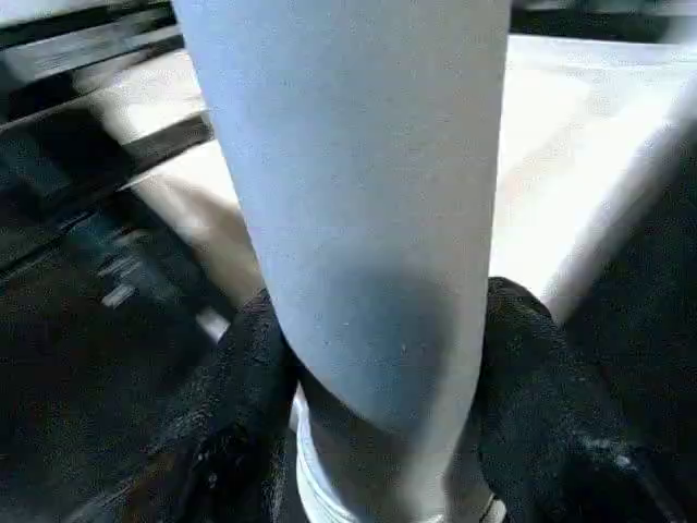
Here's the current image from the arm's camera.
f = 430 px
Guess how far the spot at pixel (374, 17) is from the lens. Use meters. 0.042
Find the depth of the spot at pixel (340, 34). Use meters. 0.042
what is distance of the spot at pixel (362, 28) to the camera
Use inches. 1.6
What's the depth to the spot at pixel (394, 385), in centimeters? 6.8
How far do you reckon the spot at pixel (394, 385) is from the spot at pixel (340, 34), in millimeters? 50
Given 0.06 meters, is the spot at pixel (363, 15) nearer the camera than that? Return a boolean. true
